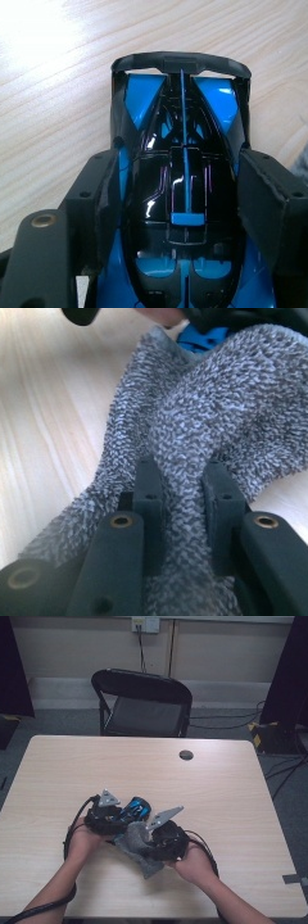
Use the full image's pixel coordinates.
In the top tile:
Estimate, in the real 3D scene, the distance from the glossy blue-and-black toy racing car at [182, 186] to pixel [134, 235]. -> My estimate is 0.021m.
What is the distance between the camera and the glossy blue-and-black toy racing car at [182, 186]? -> Its depth is about 0.088m.
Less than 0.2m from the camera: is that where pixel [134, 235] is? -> Yes.
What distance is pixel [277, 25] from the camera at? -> Depth: 0.220m.
